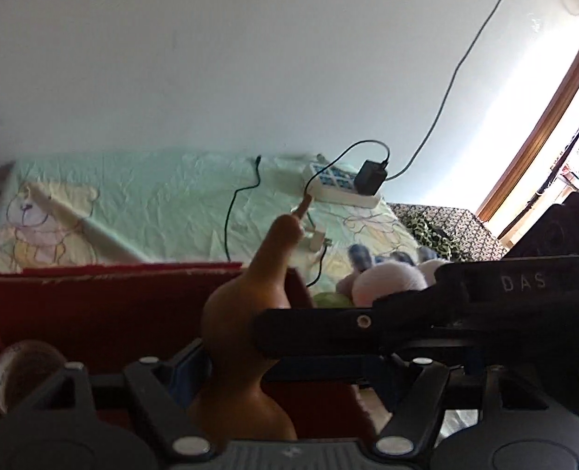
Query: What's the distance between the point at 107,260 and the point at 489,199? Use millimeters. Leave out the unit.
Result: 1486
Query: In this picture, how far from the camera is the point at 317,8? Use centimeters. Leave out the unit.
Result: 52.3
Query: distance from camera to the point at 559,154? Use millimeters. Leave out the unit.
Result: 1259
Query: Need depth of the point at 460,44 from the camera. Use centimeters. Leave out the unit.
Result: 69.3
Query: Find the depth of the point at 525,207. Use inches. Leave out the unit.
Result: 57.1
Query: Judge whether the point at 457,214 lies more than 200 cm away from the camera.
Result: no
